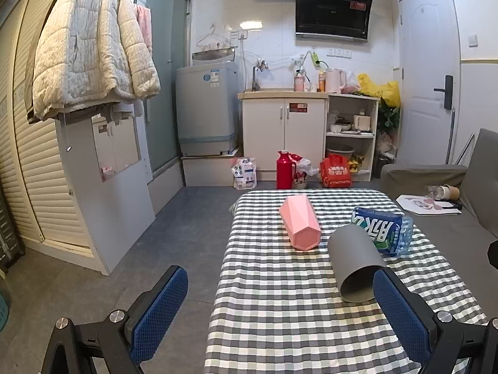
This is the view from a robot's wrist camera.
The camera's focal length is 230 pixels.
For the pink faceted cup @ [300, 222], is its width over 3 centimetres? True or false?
true

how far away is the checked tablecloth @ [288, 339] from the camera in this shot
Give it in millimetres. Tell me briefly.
The depth of the checked tablecloth @ [288, 339] is 229 millimetres.

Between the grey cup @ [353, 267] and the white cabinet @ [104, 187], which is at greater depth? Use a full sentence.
Of the grey cup @ [353, 267] and the white cabinet @ [104, 187], the camera is farther from the white cabinet.

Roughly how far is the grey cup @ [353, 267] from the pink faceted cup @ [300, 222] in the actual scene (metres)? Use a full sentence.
In the real scene, the grey cup @ [353, 267] and the pink faceted cup @ [300, 222] are separated by 0.134 metres, point to point.

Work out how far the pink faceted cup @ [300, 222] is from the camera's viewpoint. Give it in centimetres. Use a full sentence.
The pink faceted cup @ [300, 222] appears at a camera distance of 36.8 centimetres.

